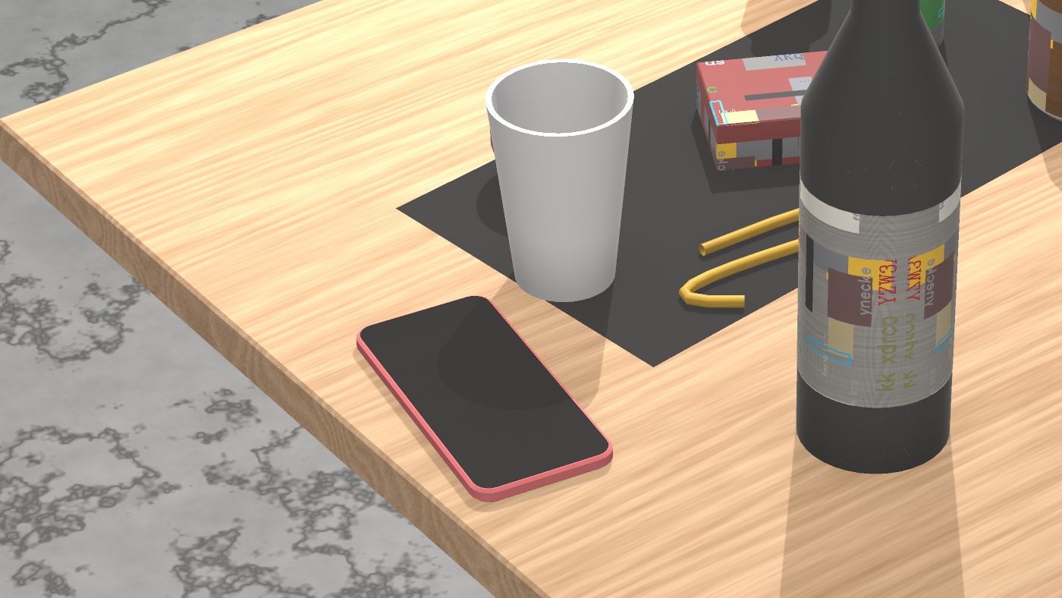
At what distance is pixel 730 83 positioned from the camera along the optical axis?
1967mm

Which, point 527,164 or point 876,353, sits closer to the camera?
point 876,353

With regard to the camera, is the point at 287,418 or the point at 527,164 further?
the point at 287,418

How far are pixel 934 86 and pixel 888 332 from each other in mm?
127

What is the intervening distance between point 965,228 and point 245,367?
0.393 metres

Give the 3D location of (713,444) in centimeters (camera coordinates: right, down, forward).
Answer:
(9.0, 7.2, 174.3)

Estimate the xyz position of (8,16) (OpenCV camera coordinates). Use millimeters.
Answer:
(-501, -271, 3382)

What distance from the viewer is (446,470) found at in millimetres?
1732

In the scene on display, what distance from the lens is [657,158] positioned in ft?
6.436

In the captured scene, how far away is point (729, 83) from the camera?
1.967 metres

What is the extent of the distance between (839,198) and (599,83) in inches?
9.26

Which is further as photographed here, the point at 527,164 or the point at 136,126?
the point at 136,126

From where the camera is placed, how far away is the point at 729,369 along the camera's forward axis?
1.794 metres

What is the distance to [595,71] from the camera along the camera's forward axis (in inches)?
72.19

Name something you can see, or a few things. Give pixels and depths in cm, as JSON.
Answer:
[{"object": "box", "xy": [754, 108], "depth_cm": 194.5}]

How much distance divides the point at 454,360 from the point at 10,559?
981 mm

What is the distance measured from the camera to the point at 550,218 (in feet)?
5.947

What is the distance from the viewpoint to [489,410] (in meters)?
1.758
